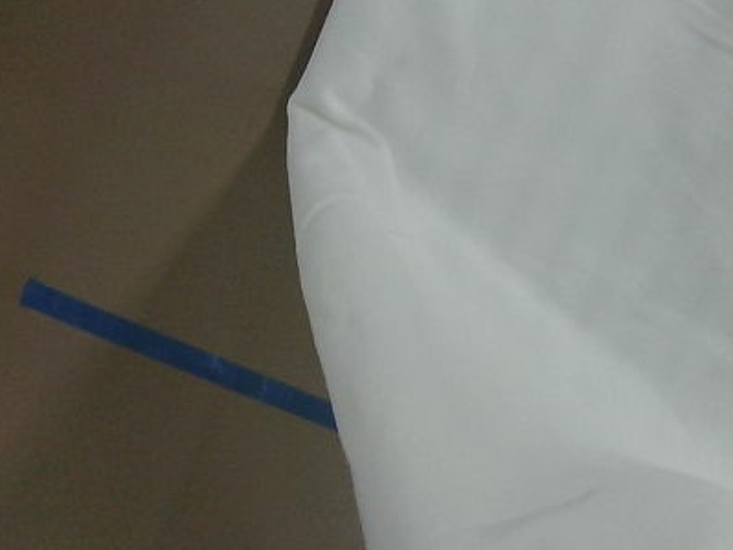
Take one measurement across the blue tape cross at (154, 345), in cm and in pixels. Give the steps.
True span: about 12.6 cm
Endpoints: (22, 291), (333, 419)
Apparent span = sqrt((333 - 22)^2 + (419 - 291)^2) = 336 px
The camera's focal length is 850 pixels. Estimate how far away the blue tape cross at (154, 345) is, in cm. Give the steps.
Depth = focal length * true span / apparent span = 850 * 12.6 / 336 = 31.9 cm
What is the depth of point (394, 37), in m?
0.322
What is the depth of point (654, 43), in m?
0.340
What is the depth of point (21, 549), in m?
0.328
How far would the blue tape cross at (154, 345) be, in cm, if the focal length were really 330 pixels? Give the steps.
Depth = focal length * true span / apparent span = 330 * 12.6 / 336 = 12.4 cm
